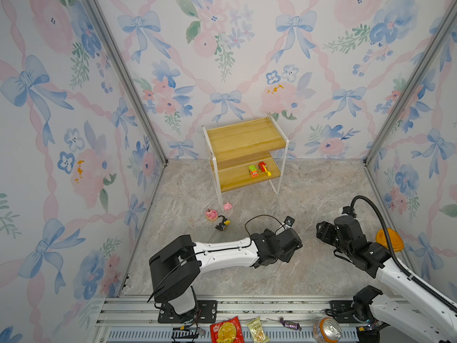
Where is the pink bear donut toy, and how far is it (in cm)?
(211, 215), 97.7 cm
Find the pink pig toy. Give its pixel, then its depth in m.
(227, 206), 1.015 m
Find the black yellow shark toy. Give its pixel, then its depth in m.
(223, 224), 0.946 m
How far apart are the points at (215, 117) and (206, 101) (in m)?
0.09
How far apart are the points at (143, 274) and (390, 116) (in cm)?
130.0
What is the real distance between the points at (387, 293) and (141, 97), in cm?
130.2
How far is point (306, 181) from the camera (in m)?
1.14
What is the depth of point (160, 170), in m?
1.25
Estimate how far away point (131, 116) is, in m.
0.95
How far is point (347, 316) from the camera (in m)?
0.75
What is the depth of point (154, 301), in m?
0.43
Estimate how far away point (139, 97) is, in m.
0.96
